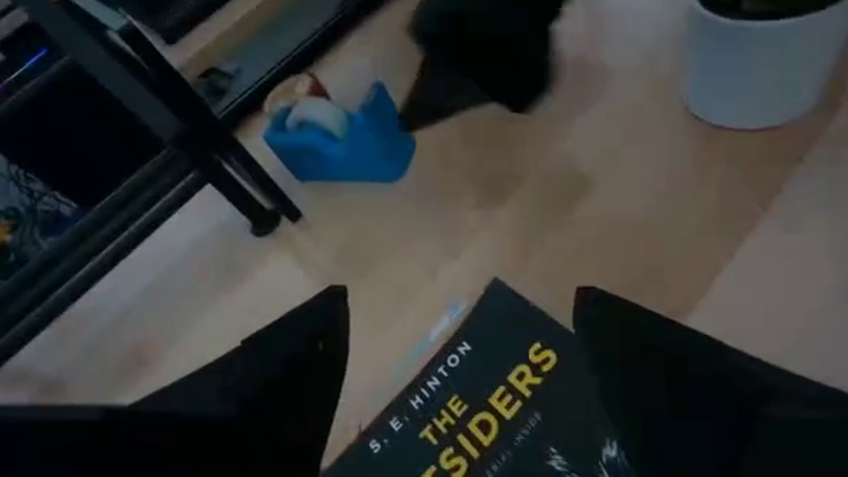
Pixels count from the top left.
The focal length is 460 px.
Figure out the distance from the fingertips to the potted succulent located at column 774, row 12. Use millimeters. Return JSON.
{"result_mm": 248}
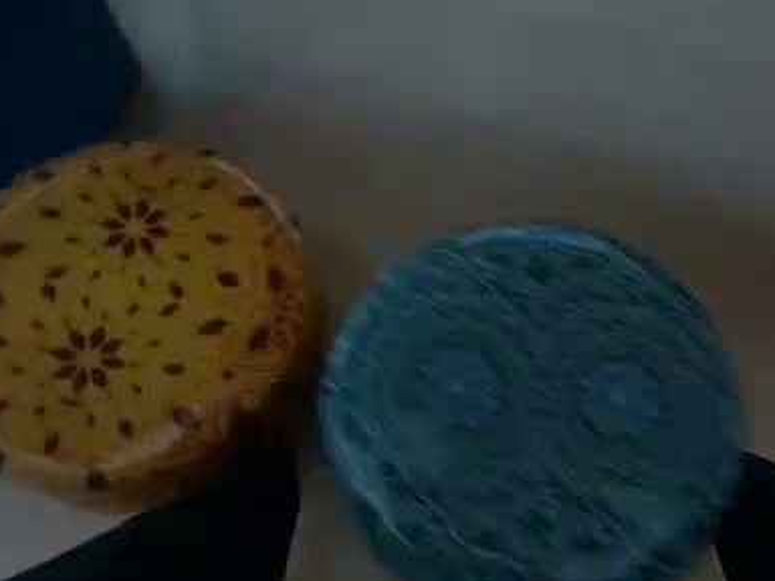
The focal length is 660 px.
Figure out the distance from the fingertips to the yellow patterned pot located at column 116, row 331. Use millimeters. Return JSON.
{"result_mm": 65}
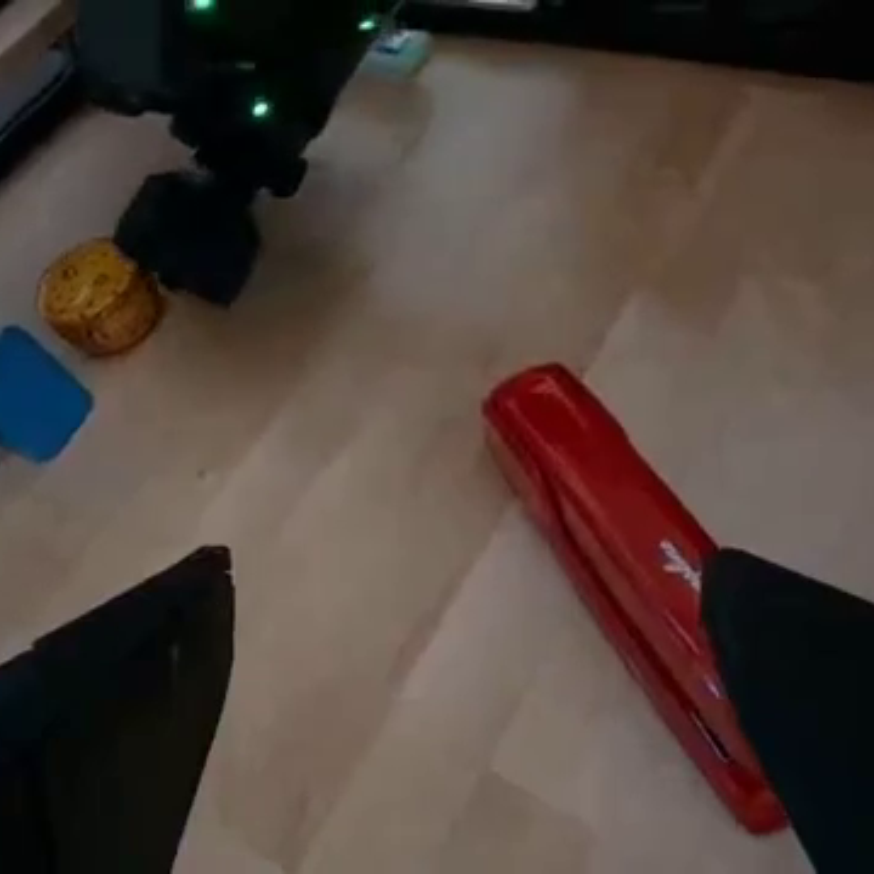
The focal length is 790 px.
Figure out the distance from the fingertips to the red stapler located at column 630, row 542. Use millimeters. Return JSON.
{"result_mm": 173}
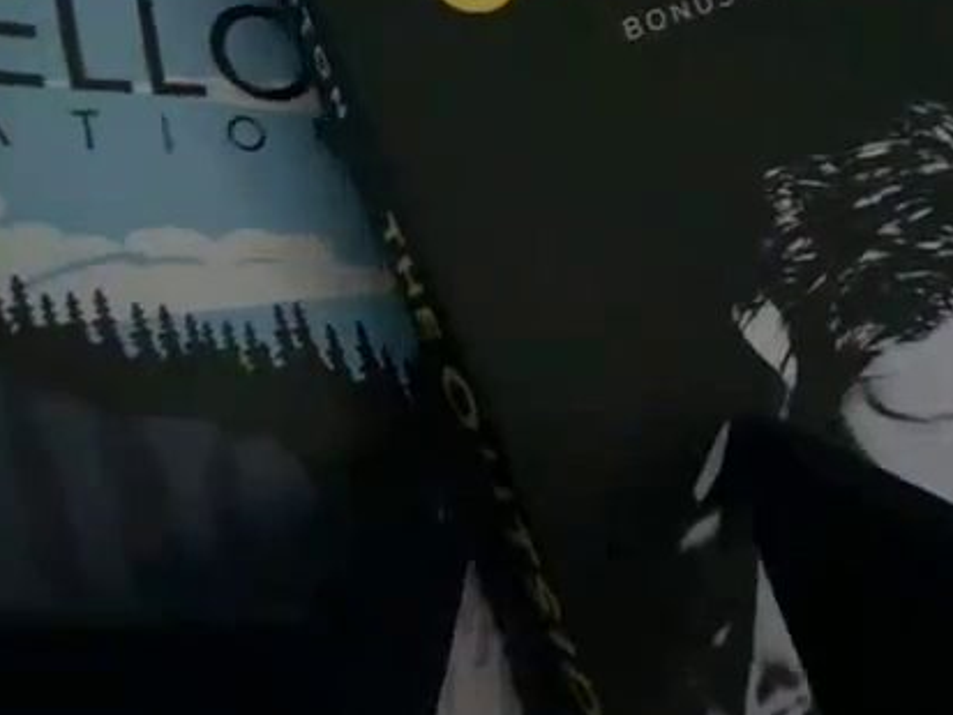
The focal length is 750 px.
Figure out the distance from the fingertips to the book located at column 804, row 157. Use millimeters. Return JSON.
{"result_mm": 50}
